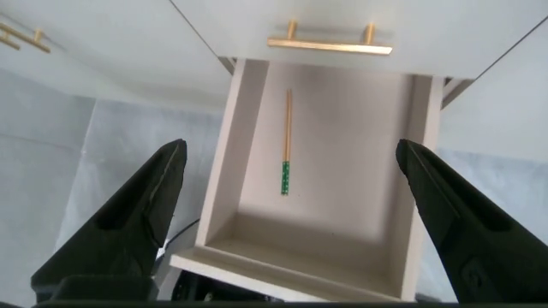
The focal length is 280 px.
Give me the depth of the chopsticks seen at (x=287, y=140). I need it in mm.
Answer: 624 millimeters
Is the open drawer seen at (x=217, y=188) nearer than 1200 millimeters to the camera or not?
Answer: yes
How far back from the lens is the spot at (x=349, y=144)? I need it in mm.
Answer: 581 millimeters
